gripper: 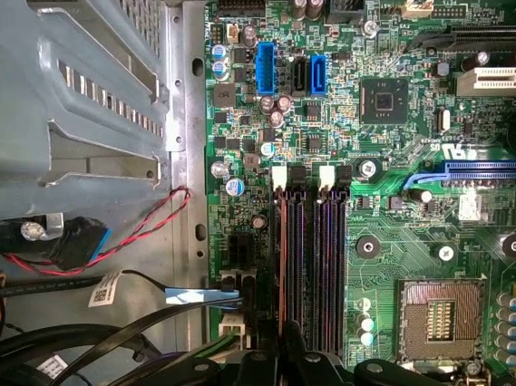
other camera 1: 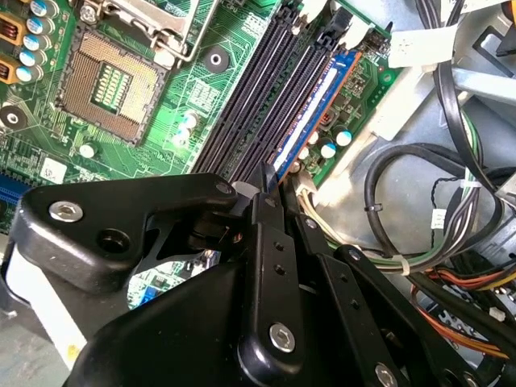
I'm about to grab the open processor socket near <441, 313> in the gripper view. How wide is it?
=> ~4 centimetres
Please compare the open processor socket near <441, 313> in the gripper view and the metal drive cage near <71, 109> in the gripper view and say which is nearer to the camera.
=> the metal drive cage
